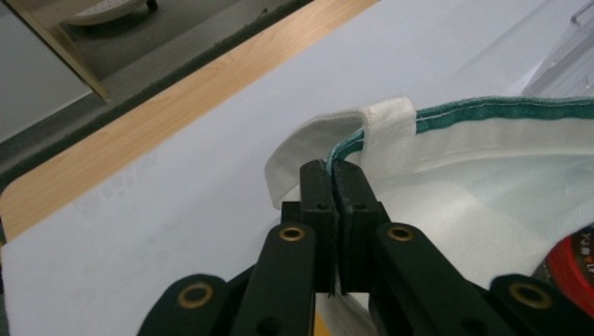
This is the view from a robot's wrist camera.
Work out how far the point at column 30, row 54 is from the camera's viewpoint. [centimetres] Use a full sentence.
Measured from the camera, the point at column 30, row 54 is 99.2 centimetres away.
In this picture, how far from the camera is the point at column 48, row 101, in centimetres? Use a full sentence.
The point at column 48, row 101 sits 111.6 centimetres from the camera.
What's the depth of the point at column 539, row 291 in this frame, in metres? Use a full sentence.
The point at column 539, row 291 appears at a camera distance of 0.056 metres.
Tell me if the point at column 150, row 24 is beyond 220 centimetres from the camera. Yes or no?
no
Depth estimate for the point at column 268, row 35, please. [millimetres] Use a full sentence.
From the lens, the point at column 268, row 35 is about 414 millimetres away.
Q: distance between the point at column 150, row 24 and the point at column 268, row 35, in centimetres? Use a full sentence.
Between the point at column 150, row 24 and the point at column 268, row 35, the distance is 136.6 centimetres.
